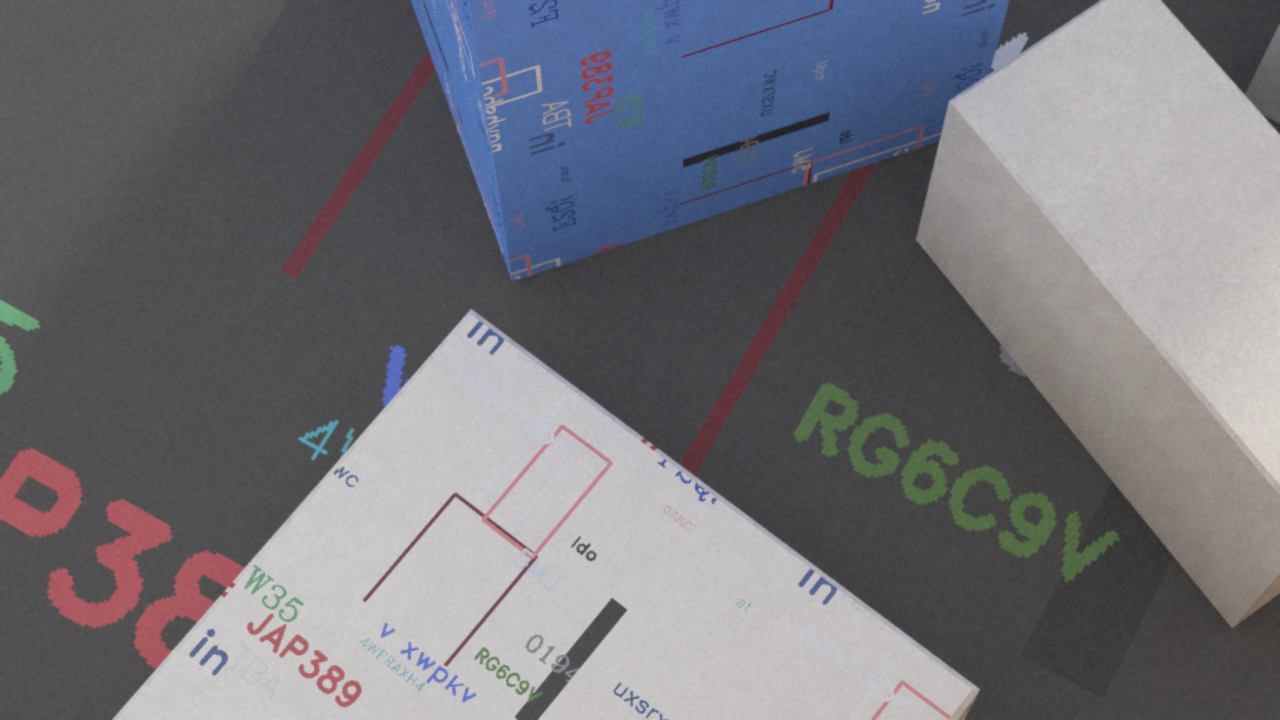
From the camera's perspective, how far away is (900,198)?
0.365m

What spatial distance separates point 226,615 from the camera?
31.7 centimetres

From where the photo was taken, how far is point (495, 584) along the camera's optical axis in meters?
0.318

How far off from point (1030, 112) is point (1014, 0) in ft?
0.206

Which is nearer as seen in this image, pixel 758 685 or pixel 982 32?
pixel 758 685

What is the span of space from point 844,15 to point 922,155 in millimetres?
54

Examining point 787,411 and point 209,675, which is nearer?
point 209,675

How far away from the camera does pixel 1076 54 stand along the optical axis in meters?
0.321

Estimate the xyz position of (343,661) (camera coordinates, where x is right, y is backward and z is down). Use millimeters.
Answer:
(-38, -315, 38)

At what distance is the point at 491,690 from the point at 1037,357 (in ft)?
0.301

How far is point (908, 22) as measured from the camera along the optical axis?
32.7 cm

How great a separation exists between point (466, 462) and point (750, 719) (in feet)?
0.164

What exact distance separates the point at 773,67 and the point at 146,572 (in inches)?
4.41

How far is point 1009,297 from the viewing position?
0.342m

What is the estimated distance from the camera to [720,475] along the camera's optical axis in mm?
351

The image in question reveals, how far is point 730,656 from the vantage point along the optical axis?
0.315 m

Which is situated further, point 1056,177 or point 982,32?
point 982,32

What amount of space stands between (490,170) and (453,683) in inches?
2.72

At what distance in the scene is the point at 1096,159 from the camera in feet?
1.037

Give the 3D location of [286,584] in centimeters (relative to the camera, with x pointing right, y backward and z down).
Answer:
(-4.5, -31.9, 2.9)

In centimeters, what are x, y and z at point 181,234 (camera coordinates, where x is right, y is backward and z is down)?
(-6.7, -36.4, -1.8)
